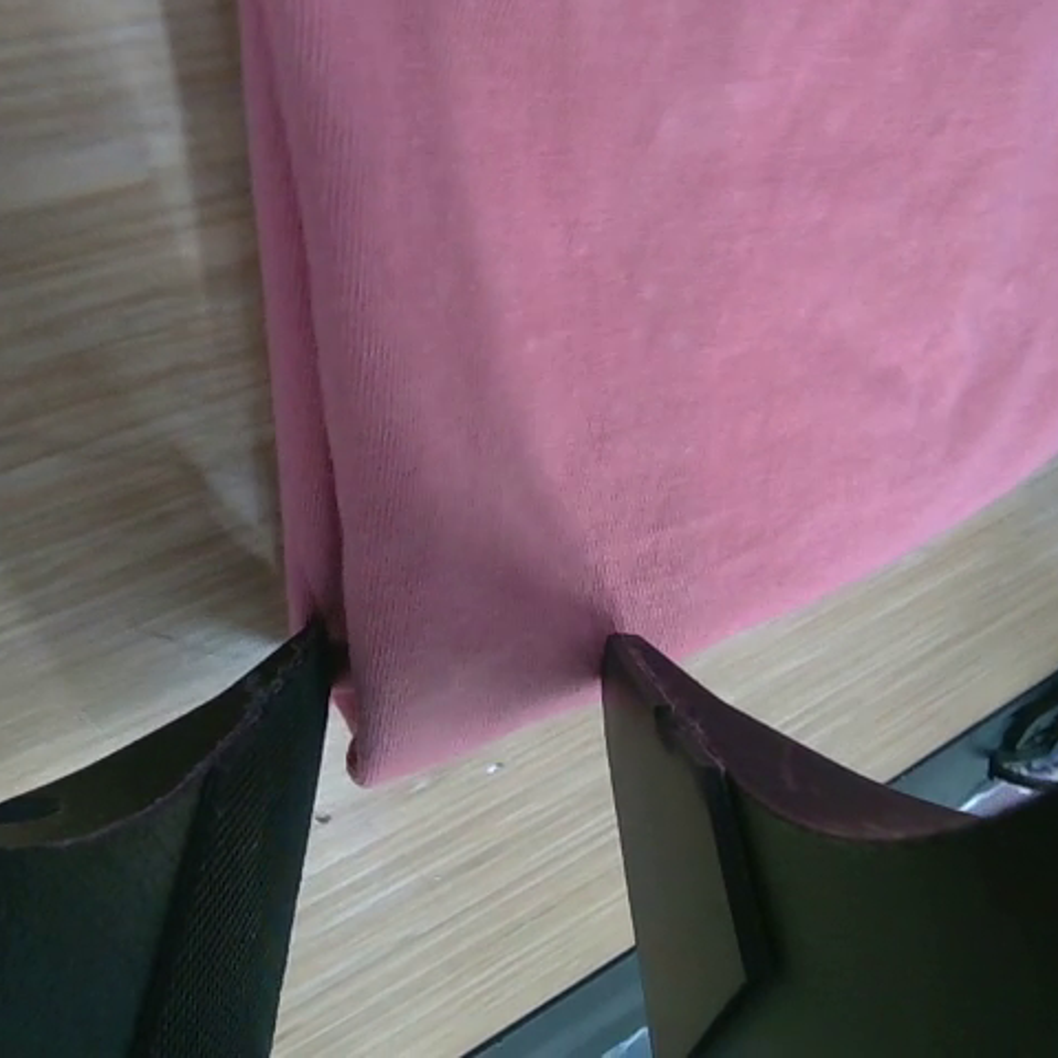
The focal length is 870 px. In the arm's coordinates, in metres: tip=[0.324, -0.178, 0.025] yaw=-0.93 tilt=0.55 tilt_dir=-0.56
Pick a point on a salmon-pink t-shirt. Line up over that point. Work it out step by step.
Salmon-pink t-shirt: pixel (446, 686)
Spot straight below the gripper: (469, 639)
Gap right in the image ≈ -0.007 m
Gap up in the image ≈ -0.005 m
Image right, in the arm's axes = (cos(yaw), sin(yaw)) = (cos(-0.93), sin(-0.93)) = (0.598, -0.802)
Image up, in the arm's axes = (-sin(yaw), cos(yaw)) = (0.802, 0.598)
Move = gap right · image right + gap up · image up = -0.007 · (0.598, -0.802) + (-0.005) · (0.802, 0.598) = (-0.008, 0.003) m
Target = tip + move = (0.324, -0.178) + (-0.008, 0.003) = (0.316, -0.175) m
Distance to move = √((-0.008)² + 0.003²) = 0.009 m
Lined up to begin with (within 0.02 m)? 0.009 < 0.02, so yes
